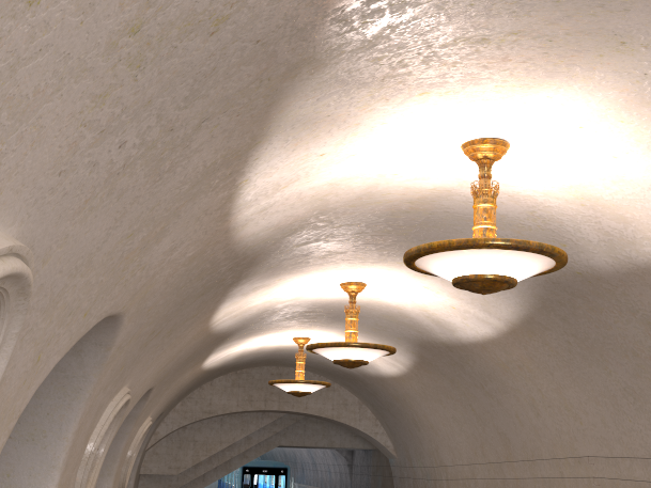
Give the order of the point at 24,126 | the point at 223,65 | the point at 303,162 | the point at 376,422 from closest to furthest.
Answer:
1. the point at 24,126
2. the point at 223,65
3. the point at 303,162
4. the point at 376,422

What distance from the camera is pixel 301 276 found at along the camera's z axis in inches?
386

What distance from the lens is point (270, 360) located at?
1864 cm

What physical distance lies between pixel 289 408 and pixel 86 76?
17.6 metres

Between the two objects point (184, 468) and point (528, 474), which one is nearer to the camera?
point (528, 474)

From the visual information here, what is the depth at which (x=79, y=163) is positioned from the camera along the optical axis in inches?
121

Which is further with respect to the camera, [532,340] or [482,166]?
[532,340]

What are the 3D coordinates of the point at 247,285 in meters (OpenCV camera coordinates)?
(-0.75, 0.40, 9.16)

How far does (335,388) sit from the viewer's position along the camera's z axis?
20.0 metres

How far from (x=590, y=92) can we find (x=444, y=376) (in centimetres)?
903

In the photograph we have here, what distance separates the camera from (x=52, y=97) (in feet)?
8.25

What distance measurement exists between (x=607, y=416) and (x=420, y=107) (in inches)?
220

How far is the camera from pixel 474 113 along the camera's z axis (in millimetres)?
5458

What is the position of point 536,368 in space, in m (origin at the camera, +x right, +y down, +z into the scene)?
(2.38, 1.41, 10.58)

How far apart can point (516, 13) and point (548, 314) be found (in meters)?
5.43

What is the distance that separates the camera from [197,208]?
5099 millimetres

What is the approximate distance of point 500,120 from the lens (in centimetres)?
557

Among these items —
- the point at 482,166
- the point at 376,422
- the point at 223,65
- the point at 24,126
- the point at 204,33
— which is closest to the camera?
the point at 24,126

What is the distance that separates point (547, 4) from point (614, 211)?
9.26 ft

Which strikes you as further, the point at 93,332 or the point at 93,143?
the point at 93,332

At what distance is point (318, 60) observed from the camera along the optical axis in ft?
13.1

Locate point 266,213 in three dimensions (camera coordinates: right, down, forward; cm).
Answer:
(-39, -21, 640)

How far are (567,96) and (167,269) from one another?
2.61m
